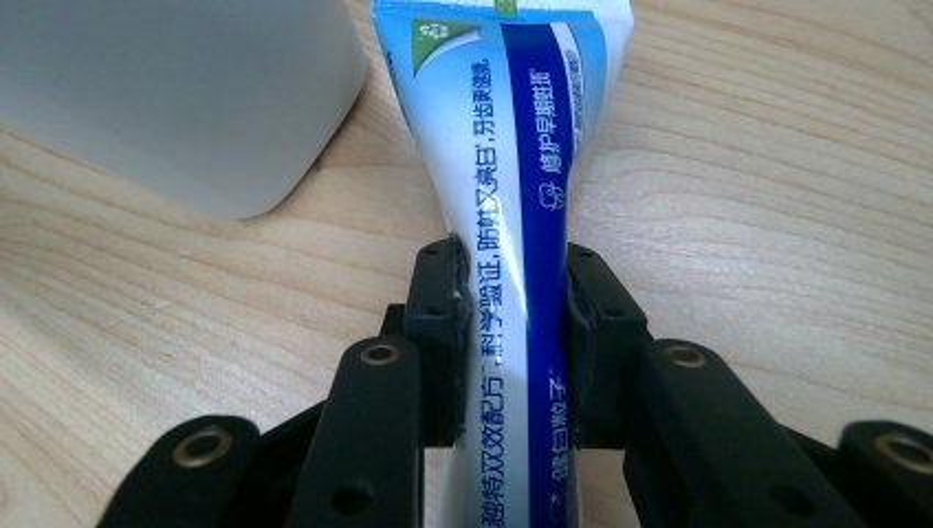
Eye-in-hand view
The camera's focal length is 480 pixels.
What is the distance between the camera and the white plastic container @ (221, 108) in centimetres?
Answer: 9.8
